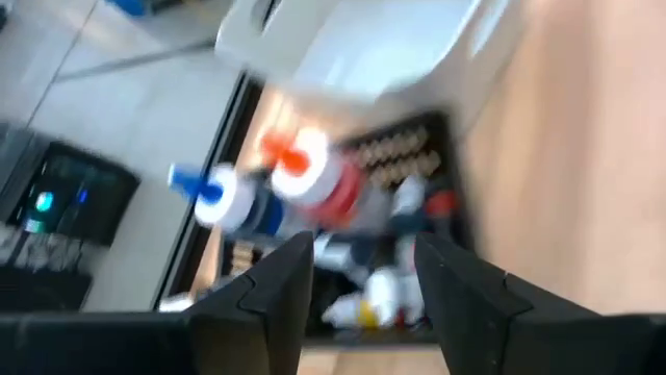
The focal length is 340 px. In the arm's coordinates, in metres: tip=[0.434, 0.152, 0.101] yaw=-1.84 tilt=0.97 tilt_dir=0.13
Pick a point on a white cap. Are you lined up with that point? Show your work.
White cap: at (225, 214)
Where the gripper would land if lowered straight down: (446, 302)
Offset right in the picture ≈ -0.077 m
Offset up in the picture ≈ 0.034 m
Picture right, in the arm's axes = (cos(yaw), sin(yaw)) = (cos(-1.84), sin(-1.84)) = (-0.266, -0.964)
Picture up, in the arm's axes = (-sin(yaw), cos(yaw)) = (0.964, -0.266)
Move = offset right × picture right + offset up × picture up = -0.077 × (-0.266, -0.964) + 0.034 × (0.964, -0.266) = (0.053, 0.065) m
New position = tip + move = (0.434, 0.152) + (0.053, 0.065) = (0.487, 0.217) m
Distance to move = √(0.053² + 0.065²) = 0.084 m
Lined up (within 0.02 m)? 0.084 ≥ 0.02, so no
